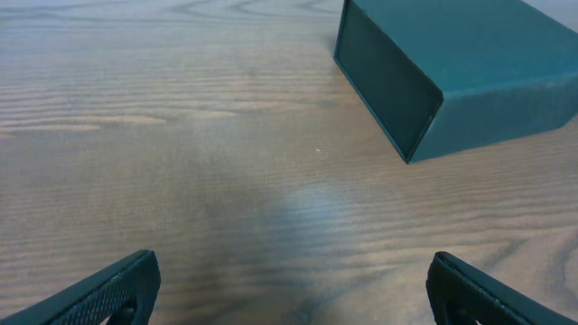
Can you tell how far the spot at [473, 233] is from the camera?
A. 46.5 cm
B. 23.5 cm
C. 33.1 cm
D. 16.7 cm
B
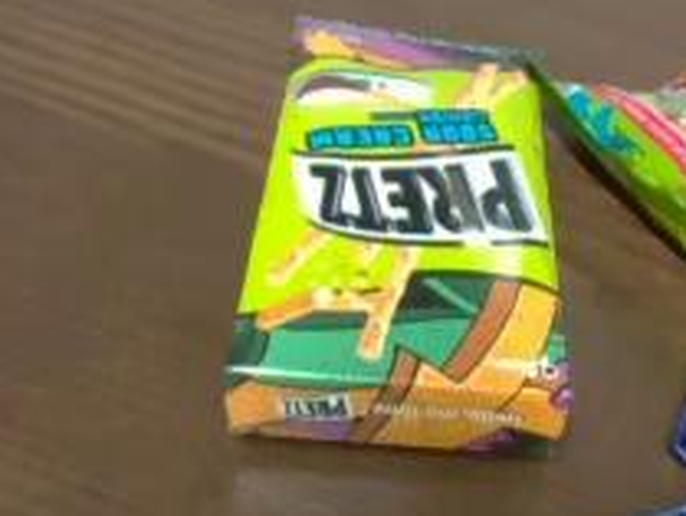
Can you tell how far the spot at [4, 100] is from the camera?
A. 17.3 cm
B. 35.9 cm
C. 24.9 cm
B
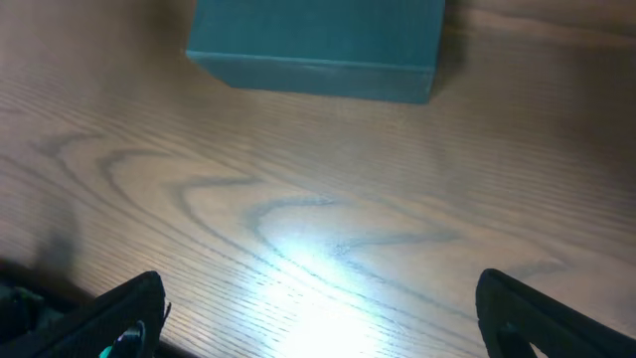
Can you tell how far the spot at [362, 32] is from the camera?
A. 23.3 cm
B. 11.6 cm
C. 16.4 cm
A
